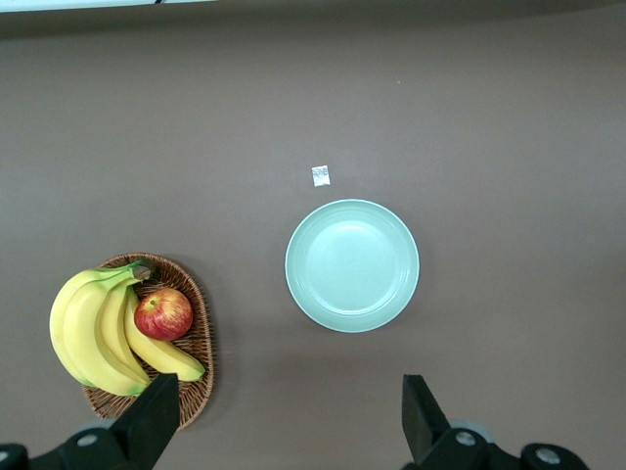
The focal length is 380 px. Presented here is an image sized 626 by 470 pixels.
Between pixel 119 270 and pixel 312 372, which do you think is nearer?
pixel 119 270

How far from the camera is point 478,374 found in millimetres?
579

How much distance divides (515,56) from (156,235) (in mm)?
616

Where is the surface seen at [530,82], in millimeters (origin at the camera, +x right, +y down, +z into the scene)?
(325, -237, 570)

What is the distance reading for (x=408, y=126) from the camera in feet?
1.90

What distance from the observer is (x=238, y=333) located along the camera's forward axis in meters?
0.59

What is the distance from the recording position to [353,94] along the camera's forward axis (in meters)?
0.58

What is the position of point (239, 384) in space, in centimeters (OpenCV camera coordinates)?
(-12.1, 22.7, 59.2)

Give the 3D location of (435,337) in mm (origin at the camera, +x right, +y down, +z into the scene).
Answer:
(184, 150, 581)

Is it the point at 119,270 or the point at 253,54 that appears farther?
the point at 253,54

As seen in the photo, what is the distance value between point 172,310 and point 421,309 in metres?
0.36

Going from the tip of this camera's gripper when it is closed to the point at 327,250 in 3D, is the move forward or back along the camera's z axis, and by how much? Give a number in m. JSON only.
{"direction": "forward", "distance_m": 0.414}

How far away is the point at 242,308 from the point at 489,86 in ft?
1.67

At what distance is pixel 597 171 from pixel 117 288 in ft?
2.36

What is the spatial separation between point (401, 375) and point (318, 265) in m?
0.21

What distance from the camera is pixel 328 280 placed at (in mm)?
578

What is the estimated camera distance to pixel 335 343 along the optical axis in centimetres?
58.6

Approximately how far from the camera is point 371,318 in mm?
568

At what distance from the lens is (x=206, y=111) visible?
0.59 m

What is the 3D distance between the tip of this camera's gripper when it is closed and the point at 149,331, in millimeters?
425

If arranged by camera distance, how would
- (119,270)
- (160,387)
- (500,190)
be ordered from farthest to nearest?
(500,190), (119,270), (160,387)

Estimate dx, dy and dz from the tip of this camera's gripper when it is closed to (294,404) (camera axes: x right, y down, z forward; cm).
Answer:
(-2.3, 19.6, 42.5)

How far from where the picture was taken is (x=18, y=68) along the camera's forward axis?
0.60 m

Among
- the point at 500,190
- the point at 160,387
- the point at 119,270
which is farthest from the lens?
the point at 500,190

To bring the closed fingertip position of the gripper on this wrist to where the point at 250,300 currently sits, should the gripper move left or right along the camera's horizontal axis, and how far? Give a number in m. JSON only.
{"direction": "left", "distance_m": 0.091}

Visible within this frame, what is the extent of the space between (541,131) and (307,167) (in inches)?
14.15
